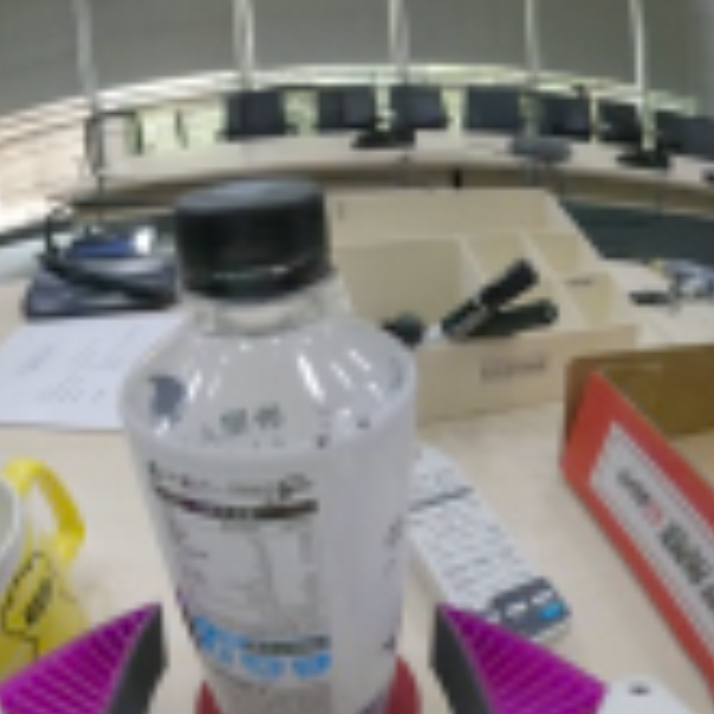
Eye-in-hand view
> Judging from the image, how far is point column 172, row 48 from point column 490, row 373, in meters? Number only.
4.989
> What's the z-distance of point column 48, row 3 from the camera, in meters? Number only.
3.716
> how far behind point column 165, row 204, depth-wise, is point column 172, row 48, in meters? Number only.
2.566
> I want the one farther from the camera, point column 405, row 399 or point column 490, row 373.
point column 490, row 373
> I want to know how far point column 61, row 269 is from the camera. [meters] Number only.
0.600
